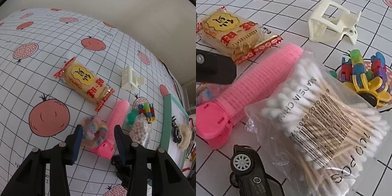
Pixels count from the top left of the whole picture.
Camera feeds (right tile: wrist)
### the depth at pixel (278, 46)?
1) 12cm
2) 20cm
2

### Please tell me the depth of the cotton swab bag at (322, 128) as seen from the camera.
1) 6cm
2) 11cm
2

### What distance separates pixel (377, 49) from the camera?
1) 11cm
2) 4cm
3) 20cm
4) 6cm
3

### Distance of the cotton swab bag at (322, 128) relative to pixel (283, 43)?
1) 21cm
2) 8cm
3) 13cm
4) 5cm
3

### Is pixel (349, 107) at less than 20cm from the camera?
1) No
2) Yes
2

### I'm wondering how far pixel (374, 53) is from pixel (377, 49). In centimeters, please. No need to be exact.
1cm

